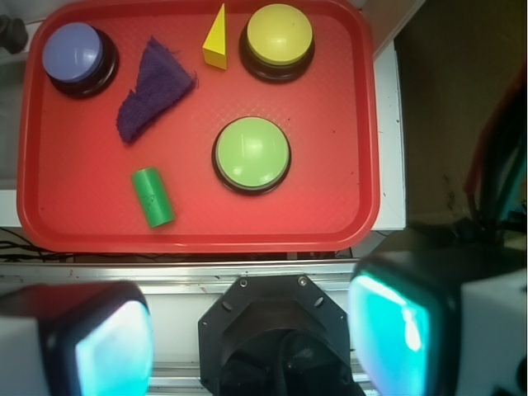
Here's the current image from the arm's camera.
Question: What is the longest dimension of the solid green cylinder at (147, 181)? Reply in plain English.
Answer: Looks like 5.9 cm.

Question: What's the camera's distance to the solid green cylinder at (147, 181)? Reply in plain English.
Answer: About 27.2 cm from the camera.

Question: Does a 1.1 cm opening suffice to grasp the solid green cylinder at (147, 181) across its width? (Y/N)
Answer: N

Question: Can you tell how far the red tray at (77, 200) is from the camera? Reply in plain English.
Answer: It's 29.7 cm away.

